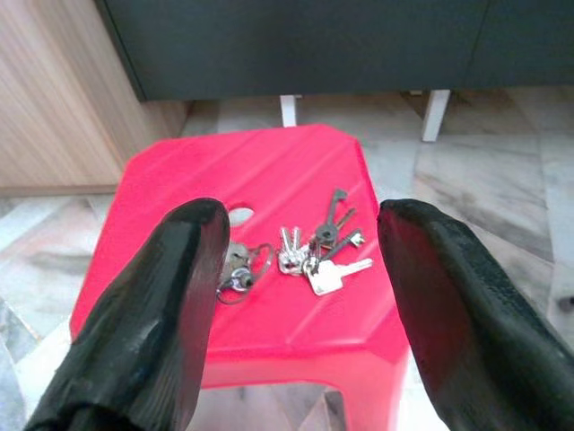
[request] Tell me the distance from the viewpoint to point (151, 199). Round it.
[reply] Around 14 in
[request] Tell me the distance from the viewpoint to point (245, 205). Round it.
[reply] Around 14 in
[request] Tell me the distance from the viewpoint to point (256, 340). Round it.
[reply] Around 10 in
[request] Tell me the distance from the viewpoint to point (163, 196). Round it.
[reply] Around 14 in
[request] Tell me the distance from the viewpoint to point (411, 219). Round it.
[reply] Around 3 in
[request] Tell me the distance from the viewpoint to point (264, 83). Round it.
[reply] Around 34 in
